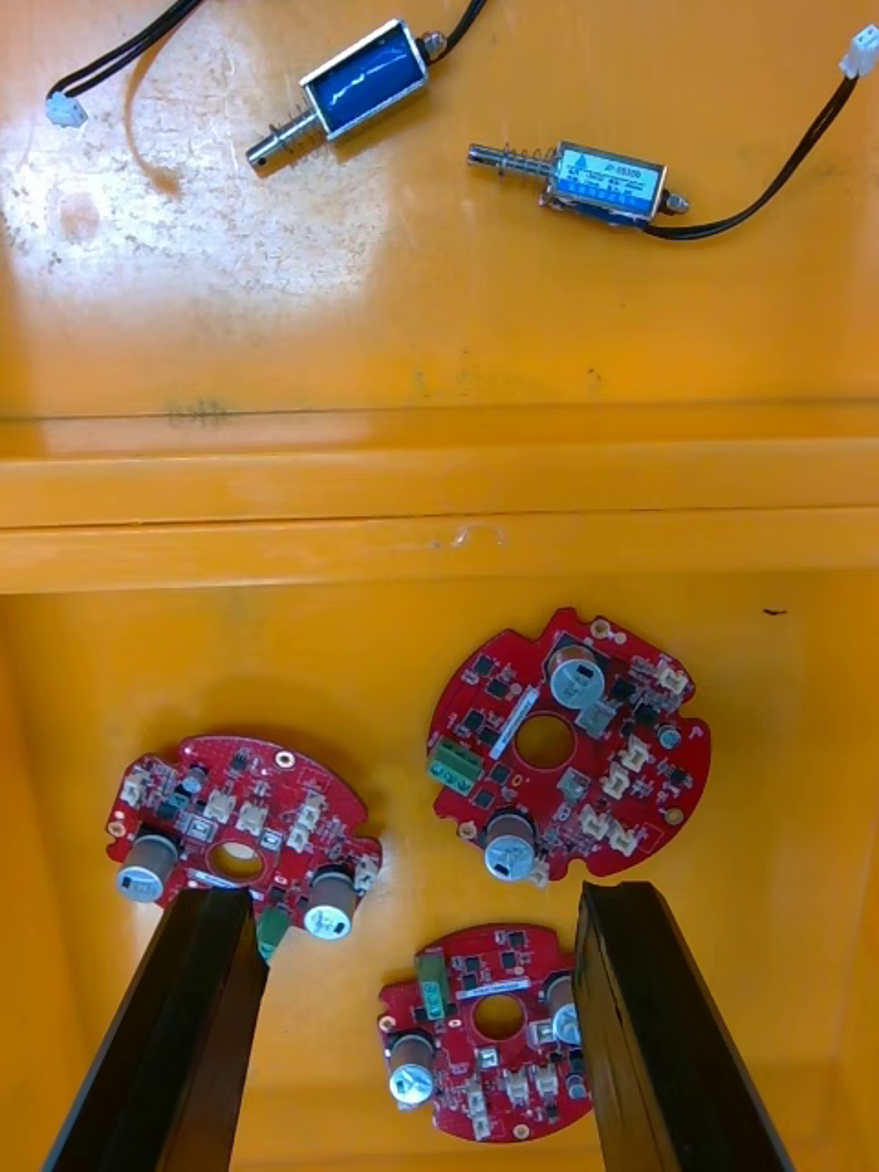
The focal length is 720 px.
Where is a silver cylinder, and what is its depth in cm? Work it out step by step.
Position in the image: (147, 865)
Opposite edges: (127, 859), (168, 877)
Span in pixels = √((168 − 127)² + (877 − 859)²) = 45 px
Physical span ≈ 1.4 cm
Distance = focal length × physical span / span in pixels = 720 × 1.4 / 45 = 22.4 cm
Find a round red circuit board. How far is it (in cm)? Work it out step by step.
Position in the image: (215, 803)
Opposite edges: (112, 807), (380, 848)
Span in pixels = √((380 − 112)² + (848 − 807)²) = 271 px
Physical span ≈ 9.1 cm
Distance = focal length × physical span / span in pixels = 720 × 9.1 / 271 = 24.2 cm
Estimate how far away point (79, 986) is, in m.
0.27
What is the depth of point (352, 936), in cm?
26.7
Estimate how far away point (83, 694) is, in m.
0.24
